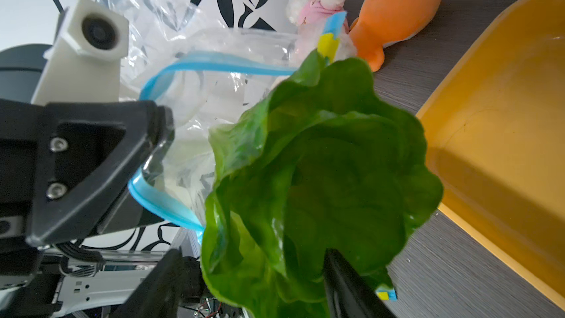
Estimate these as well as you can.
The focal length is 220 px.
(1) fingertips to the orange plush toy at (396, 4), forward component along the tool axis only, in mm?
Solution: 319 millimeters ahead.
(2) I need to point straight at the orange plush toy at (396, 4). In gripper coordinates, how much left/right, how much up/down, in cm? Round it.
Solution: It's 20 centimeters right and 10 centimeters up in the gripper's frame.
